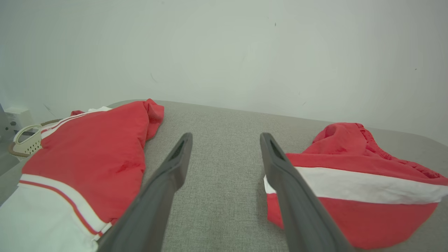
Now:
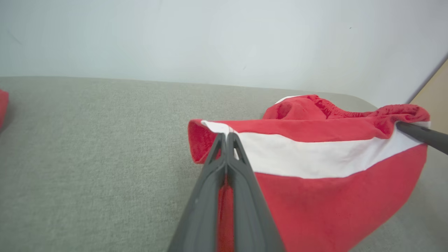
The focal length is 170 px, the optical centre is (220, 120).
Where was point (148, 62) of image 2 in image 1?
[228, 97]
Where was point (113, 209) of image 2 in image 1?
[219, 168]
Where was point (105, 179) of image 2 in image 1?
[214, 154]
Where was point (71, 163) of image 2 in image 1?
[197, 144]
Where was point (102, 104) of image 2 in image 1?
[207, 119]
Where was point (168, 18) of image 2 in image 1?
[246, 66]
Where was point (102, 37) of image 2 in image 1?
[202, 79]
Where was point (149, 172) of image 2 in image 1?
[236, 156]
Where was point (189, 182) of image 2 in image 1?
[260, 166]
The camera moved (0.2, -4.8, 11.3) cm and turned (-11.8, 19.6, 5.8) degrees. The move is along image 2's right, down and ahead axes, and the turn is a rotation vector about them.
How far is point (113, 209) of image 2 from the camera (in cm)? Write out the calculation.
Match in image 1: (219, 168)
Lens distortion: small
With the camera's turn undone = (219, 168) rotated by (11.8, -19.6, -5.8) degrees = (163, 136)
Parallax in y = 136 - 209 = -73 px
Pixels from centre = 136 - 120 = 16 px
Depth = (focal length * move down - pixels from centre * move ahead) / parallax = (170 * (-4.8) - 16 * 11.3) / (-73) = (-816 - 180.8) / (-73) = -996.8 / (-73) = 13.7 cm
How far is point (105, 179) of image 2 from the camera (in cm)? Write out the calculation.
Match in image 1: (214, 154)
Lens distortion: small
With the camera's turn undone = (214, 154) rotated by (11.8, -19.6, -5.8) degrees = (155, 123)
Parallax in y = 123 - 179 = -56 px
Pixels from centre = 123 - 120 = 3 px
Depth = (focal length * move down - pixels from centre * move ahead) / parallax = (170 * (-4.8) - 3 * 11.3) / (-56) = (-816 - 33.9) / (-56) = -849.9 / (-56) = 15.2 cm
